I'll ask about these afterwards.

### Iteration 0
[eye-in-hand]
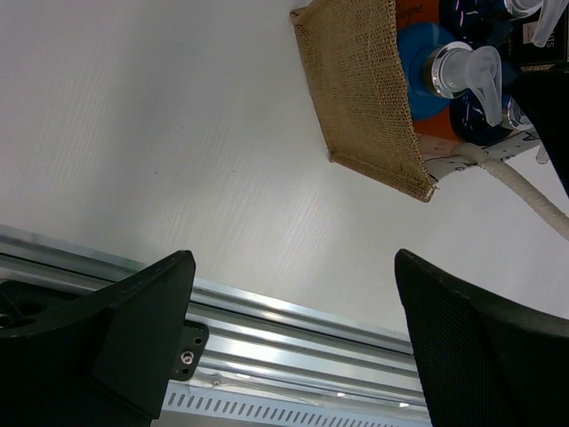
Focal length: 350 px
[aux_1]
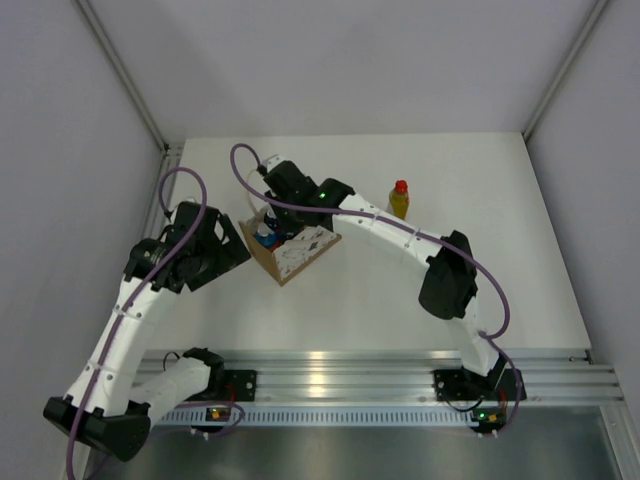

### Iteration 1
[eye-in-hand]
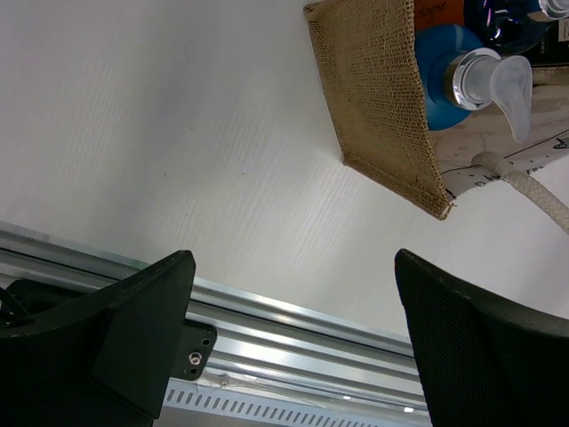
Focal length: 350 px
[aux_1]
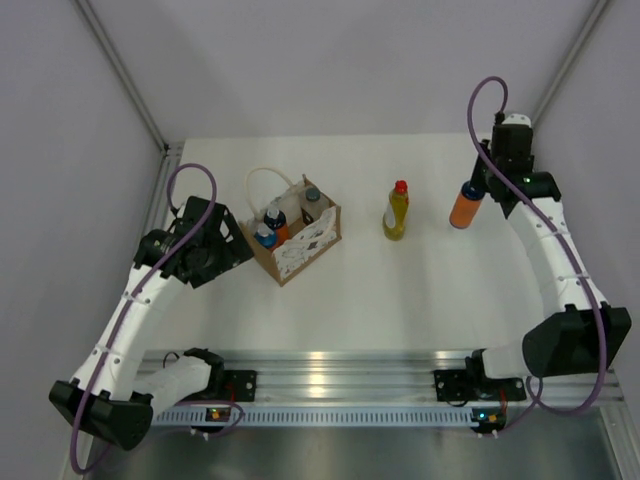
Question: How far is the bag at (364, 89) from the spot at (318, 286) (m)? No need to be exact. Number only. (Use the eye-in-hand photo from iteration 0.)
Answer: 0.24

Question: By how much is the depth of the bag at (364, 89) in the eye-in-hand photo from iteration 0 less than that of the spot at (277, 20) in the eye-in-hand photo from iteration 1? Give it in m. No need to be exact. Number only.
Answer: 0.06

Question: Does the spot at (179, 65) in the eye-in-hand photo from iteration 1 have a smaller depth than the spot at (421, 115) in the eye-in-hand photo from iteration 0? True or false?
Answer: False.

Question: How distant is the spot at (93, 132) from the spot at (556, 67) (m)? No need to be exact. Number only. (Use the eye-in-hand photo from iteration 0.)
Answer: 0.37

